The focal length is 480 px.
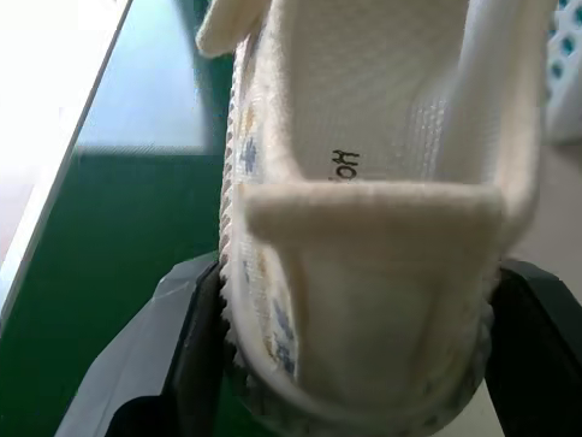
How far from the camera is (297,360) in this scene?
6.2 centimetres

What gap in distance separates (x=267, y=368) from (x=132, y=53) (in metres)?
0.176

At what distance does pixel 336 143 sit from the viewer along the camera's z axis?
0.083 meters

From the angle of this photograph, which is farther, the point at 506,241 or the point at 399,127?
the point at 399,127

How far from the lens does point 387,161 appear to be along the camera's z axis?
0.265ft

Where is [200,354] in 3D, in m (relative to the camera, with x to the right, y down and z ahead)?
(-0.014, 0.020, 0.070)

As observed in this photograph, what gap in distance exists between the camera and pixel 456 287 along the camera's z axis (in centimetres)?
5.6

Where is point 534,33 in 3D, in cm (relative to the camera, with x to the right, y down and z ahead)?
(3.1, -2.4, 6.0)

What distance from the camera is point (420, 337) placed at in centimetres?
6.0

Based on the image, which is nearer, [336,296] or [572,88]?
[336,296]

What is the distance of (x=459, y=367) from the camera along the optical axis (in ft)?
0.227

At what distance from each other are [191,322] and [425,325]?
34 millimetres

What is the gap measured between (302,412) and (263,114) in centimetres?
4.2

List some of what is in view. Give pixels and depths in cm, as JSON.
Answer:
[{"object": "shoe", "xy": [370, 96], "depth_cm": 8.6}]

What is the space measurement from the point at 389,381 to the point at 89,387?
4.0 cm

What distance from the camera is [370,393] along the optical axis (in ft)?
0.210

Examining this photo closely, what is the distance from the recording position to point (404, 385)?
0.212ft
